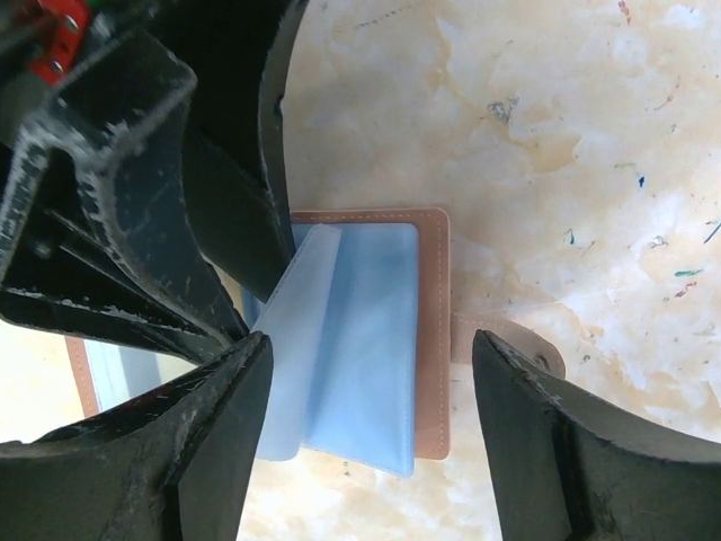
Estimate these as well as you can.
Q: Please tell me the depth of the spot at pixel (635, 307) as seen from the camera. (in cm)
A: 19.8 centimeters.
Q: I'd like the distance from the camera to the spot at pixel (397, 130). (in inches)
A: 7.3 inches.
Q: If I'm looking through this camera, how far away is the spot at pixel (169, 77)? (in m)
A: 0.073 meters.
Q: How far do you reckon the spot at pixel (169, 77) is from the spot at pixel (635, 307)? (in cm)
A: 19.5 centimeters.
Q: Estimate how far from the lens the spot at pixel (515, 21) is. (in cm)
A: 17.4 centimeters.
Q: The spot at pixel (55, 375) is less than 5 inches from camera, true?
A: No.
